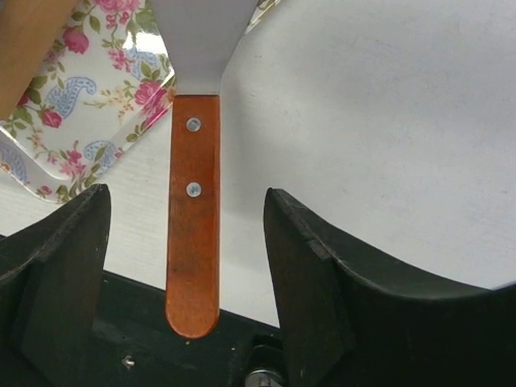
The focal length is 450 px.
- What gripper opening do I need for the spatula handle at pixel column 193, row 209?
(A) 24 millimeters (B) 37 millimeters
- (A)
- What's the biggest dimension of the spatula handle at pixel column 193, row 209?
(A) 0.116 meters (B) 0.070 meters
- (A)
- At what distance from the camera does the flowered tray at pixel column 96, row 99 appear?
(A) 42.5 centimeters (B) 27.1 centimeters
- (B)
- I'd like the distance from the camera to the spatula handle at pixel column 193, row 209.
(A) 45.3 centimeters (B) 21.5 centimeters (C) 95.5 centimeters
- (B)
